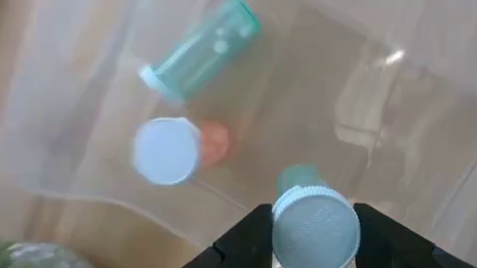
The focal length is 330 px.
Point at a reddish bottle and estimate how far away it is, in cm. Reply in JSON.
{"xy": [177, 147], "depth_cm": 12.7}
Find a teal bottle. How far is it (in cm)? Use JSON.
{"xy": [313, 227], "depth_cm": 9.3}
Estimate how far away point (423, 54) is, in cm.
17.9
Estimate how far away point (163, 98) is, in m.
0.191
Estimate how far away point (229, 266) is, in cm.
6.5
